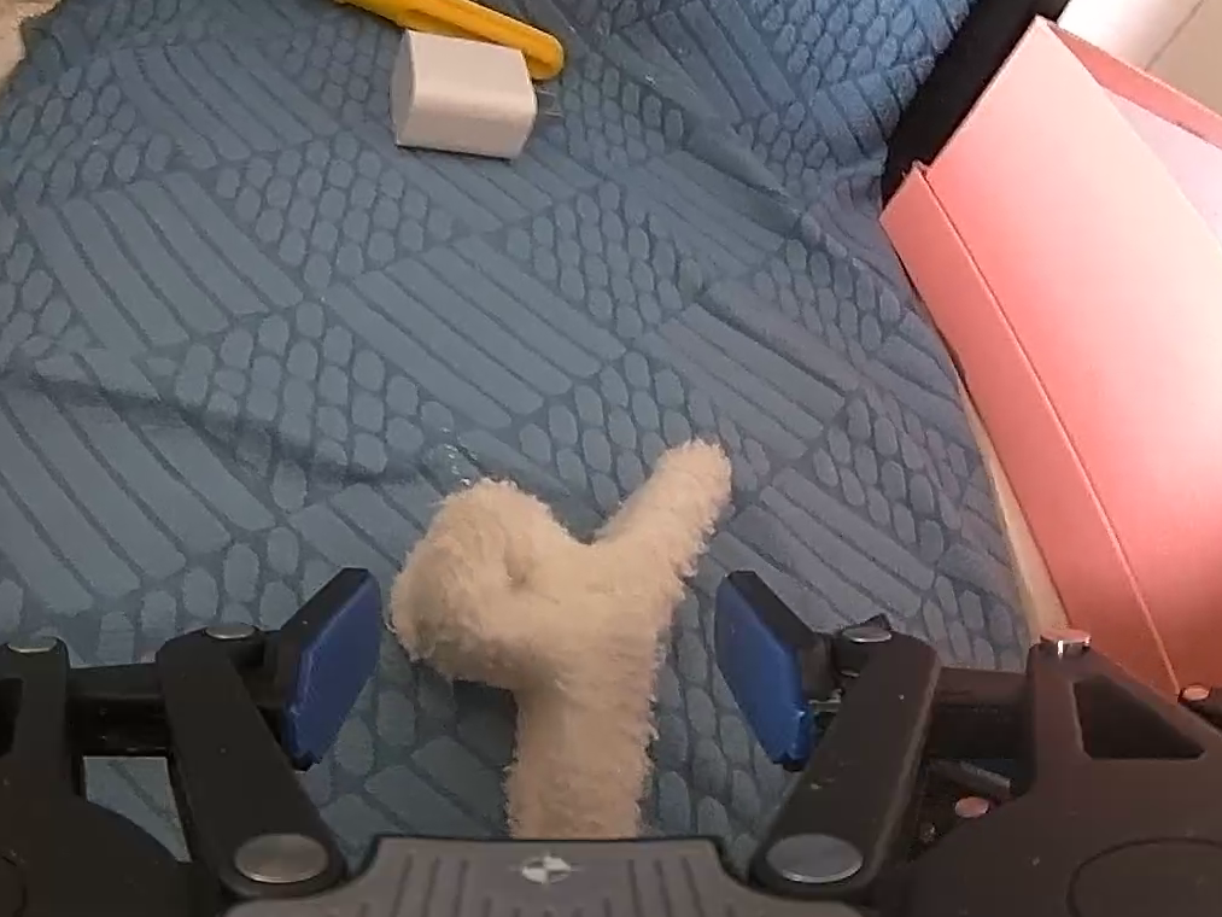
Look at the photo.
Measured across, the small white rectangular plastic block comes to fifty millimetres.
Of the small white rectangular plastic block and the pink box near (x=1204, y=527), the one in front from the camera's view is the pink box.
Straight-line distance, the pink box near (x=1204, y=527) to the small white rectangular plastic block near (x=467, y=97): two hundred eighty-two millimetres.
